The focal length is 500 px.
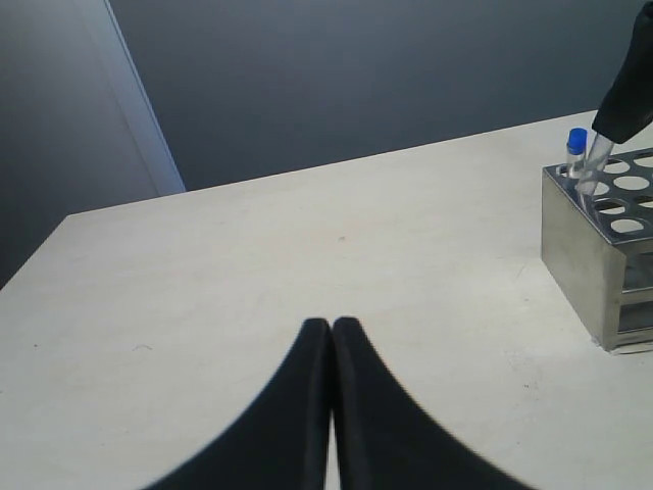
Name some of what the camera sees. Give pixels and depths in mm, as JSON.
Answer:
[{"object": "rack", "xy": [576, 246], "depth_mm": 362}]

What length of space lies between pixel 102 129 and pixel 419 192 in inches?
27.84

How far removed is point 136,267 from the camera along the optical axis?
1.903 feet

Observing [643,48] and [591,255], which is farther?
[591,255]

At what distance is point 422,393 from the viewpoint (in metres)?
0.35

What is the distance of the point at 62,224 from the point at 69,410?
1.326ft

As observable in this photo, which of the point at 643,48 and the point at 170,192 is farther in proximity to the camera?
the point at 170,192

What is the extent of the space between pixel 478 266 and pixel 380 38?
635 mm

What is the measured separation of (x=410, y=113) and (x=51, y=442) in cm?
85.9

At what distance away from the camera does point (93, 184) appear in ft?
3.44

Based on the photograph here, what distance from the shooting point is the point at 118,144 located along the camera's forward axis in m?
1.03

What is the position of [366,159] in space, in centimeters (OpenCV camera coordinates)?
(6.0, -8.9, 71.0)

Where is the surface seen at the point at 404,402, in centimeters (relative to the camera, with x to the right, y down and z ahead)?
(1.3, 2.9, 8.0)

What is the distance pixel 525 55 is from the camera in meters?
0.98

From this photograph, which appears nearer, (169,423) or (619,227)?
(619,227)

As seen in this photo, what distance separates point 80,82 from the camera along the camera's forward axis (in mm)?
964

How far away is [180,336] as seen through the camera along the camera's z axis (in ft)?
1.50

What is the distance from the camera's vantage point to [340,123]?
1042 millimetres
